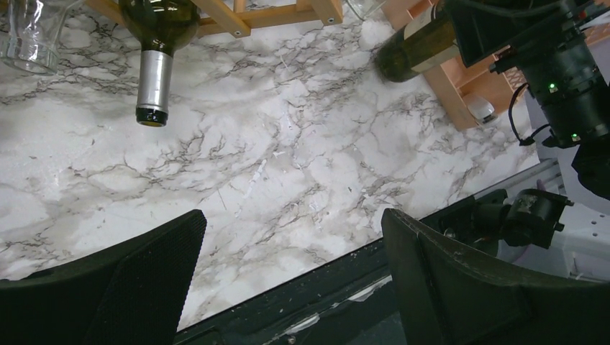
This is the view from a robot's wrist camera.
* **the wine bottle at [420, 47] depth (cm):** 42.4
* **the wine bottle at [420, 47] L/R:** right
